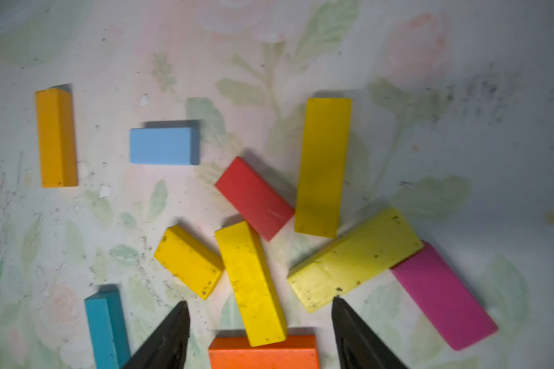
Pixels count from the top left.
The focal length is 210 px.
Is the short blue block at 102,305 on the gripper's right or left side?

left

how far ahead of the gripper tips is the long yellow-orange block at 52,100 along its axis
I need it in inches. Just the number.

6.2

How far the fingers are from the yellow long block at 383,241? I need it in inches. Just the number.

3.9

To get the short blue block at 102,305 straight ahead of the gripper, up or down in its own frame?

down

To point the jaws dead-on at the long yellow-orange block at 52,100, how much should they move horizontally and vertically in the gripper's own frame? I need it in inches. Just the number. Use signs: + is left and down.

+7.9, -2.6

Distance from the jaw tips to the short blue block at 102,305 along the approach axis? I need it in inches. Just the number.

2.8

